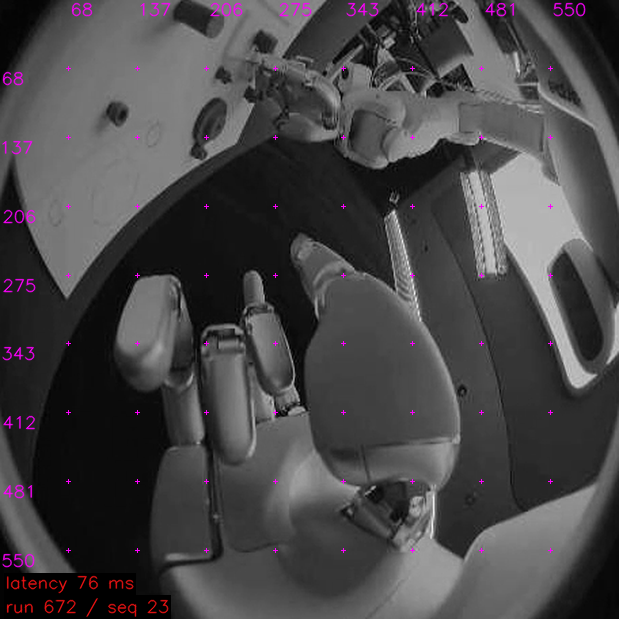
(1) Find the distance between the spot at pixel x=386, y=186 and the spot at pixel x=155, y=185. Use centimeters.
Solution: about 306cm
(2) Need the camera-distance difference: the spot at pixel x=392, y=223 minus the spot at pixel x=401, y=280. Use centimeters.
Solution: about 53cm
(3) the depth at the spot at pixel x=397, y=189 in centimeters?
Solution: about 249cm
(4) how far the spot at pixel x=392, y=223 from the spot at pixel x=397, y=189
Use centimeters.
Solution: about 48cm
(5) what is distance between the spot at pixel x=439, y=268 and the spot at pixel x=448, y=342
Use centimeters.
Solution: about 70cm
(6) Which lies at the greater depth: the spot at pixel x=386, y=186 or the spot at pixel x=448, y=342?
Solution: the spot at pixel x=386, y=186
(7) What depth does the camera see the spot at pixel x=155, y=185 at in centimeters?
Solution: about 17cm
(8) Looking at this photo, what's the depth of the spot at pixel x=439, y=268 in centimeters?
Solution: about 163cm
